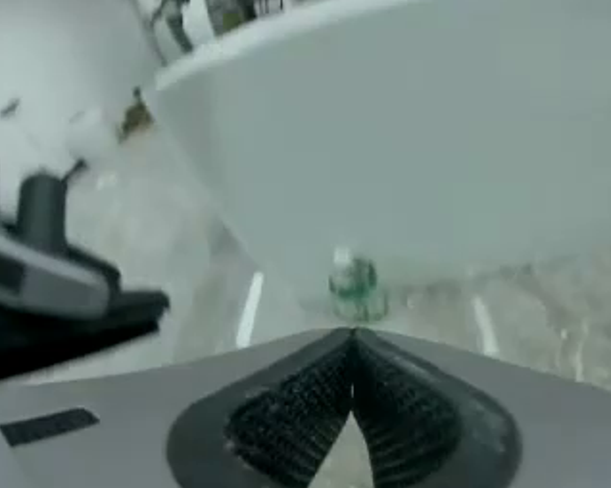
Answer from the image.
Q: depth of pixel (164, 85)
No need to be exact.
A: 41 cm
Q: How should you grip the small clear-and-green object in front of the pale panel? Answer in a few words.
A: Gently, around its sides.
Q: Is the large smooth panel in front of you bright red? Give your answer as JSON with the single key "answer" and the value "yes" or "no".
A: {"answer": "no"}
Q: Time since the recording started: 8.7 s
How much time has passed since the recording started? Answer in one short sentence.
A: 8.7 s have passed since the recording started.
Q: Check: the spot near (348, 283) nearer than 26 cm to camera? Yes or no?
A: no
Q: How far from the spot near (348, 283) is pixel (166, 264)? No need to be exact.
A: 88 cm
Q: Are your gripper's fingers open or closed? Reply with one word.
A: Closed
